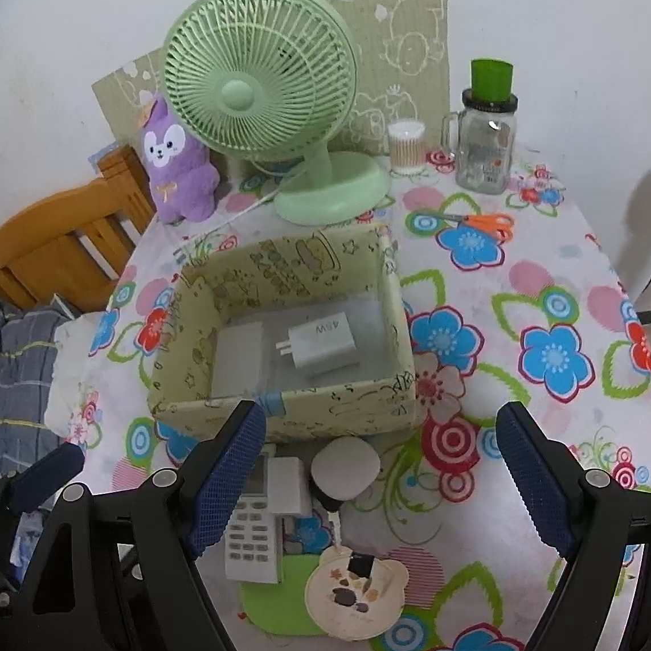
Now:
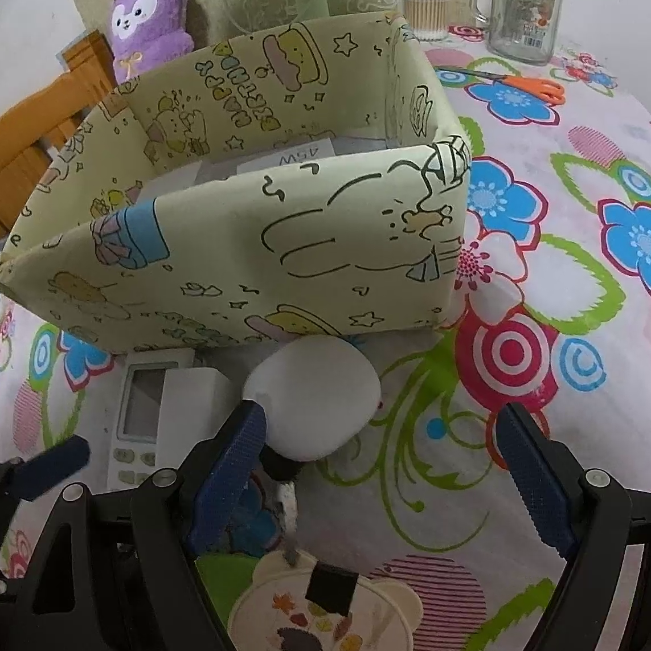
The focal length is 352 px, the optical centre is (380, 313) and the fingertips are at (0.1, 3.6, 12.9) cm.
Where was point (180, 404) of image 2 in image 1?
[280, 477]
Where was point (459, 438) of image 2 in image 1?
[424, 486]
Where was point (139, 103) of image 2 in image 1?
[209, 273]
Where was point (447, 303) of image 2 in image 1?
[413, 420]
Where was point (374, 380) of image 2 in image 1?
[376, 458]
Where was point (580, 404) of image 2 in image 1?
[493, 466]
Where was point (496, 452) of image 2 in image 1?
[444, 492]
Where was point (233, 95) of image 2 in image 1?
[277, 276]
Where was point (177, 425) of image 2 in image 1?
[280, 488]
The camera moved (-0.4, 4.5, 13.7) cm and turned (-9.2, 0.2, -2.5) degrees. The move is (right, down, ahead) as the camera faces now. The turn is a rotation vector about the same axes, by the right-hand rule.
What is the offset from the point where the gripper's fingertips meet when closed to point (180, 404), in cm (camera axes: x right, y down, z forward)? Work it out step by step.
In image 1: (280, 477)
Lens distortion: too large to triangulate
Depth ≈ 11.7 cm
Right of the camera ≈ -7.7 cm
Down from the camera ≈ 3.5 cm
Offset = (right, down, depth) − fingertips = (-7.7, 3.5, 11.7) − (0.1, 3.6, 12.9) = (-7.8, -0.1, -1.2) cm
Between the fingers? no
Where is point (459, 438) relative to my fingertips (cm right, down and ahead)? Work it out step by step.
In image 1: (424, 486)
Lens distortion: significant, but it mostly cancels in the depth
Corrected for the turn = (424, 486) rotated by (9.2, -0.2, 2.5) degrees = (414, 422)
Shift in x = 414 − 459 = -45 px
Pixels from centre = 414 − 380 = 34 px
Depth = (focal length × move right − pixels from centre × move ahead) ÷ shift = (352 × (-0.4) − 34 × 13.7) ÷ (-45) = (-140.8 − 465.8) ÷ (-45) = -606.6 ÷ (-45) = 13.5 cm
Right of the camera ≈ 3.3 cm
Down from the camera ≈ 5.1 cm
Offset = (right, down, depth) − fingertips = (3.3, 5.1, 13.5) − (0.1, 3.6, 12.9) = (3.2, 1.5, 0.6) cm
Between the fingers? maybe
